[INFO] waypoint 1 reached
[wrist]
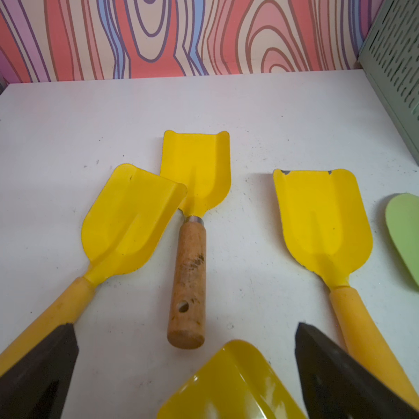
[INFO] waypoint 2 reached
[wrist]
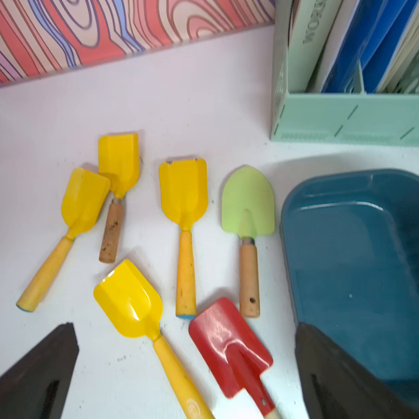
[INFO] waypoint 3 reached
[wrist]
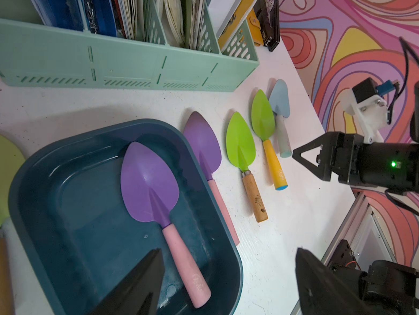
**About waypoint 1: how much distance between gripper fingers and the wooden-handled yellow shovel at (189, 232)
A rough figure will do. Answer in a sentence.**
Distance from the claw tips to the wooden-handled yellow shovel at (189, 232) is estimated at 3 inches.

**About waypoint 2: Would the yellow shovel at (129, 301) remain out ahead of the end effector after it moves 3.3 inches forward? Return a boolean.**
true

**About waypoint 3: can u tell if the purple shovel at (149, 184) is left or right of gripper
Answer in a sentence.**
Relative to the gripper, the purple shovel at (149, 184) is on the left.

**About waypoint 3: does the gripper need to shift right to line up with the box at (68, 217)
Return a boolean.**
false

